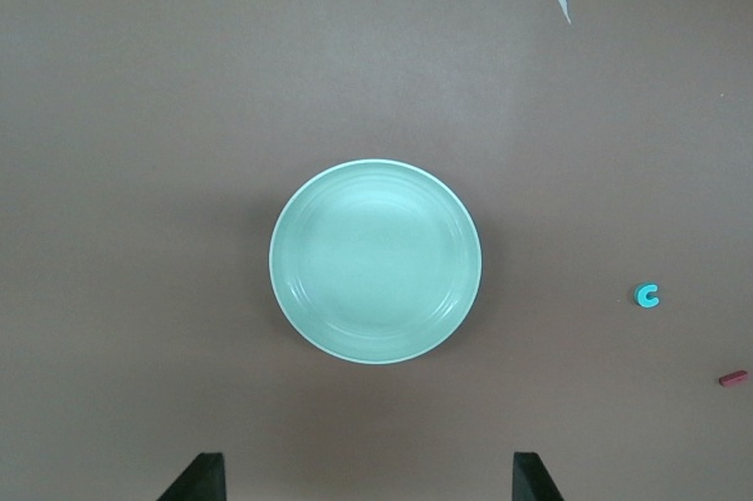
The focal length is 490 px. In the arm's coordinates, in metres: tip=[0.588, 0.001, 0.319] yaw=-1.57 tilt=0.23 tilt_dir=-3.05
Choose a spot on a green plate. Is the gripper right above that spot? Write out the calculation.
Green plate: at (376, 249)
Going straight down, the gripper lands at: (382, 242)
Error right in the image ≈ -0.006 m
Error up in the image ≈ -0.007 m
Image right, in the arm's axes = (cos(yaw), sin(yaw)) = (cos(-1.57), sin(-1.57)) = (0.001, -1.000)
Image up, in the arm's axes = (-sin(yaw), cos(yaw)) = (1.000, 0.001)
Move = error right × image right + error up × image up = -0.006 × (0.001, -1.000) + (-0.007) × (1.000, 0.001) = (-0.007, 0.006) m
New position = tip + move = (0.588, 0.001) + (-0.007, 0.006) = (0.581, 0.007) m
Distance to move = √((-0.007)² + 0.006²) = 0.009 m
Lined up (within 0.02 m)? 0.009 < 0.02, so yes
